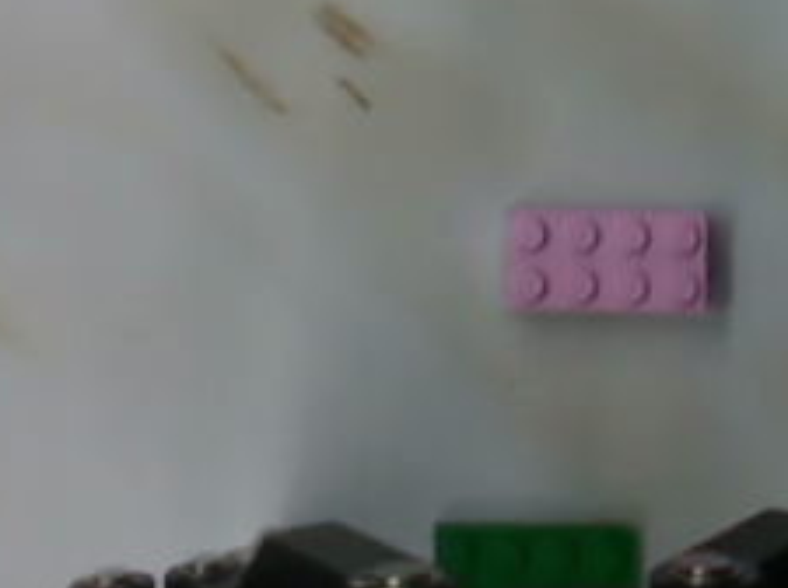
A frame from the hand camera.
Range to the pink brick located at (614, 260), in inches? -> About 9.8 in.
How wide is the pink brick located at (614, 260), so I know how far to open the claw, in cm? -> About 1.6 cm.
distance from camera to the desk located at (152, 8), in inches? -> About 10.1 in.
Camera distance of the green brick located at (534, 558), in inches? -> About 10.0 in.
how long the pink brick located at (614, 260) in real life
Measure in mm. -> About 33 mm.
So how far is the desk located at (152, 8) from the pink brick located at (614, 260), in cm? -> About 8.6 cm.
